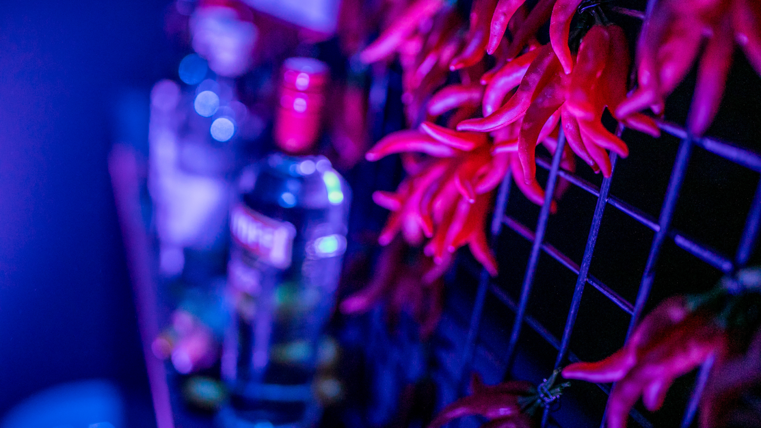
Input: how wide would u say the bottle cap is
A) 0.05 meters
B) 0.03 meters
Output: B) 0.03 meters
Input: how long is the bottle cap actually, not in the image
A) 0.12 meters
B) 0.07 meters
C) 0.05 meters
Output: B) 0.07 meters
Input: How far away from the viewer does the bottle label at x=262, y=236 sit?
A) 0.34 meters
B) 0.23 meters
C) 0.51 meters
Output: C) 0.51 meters
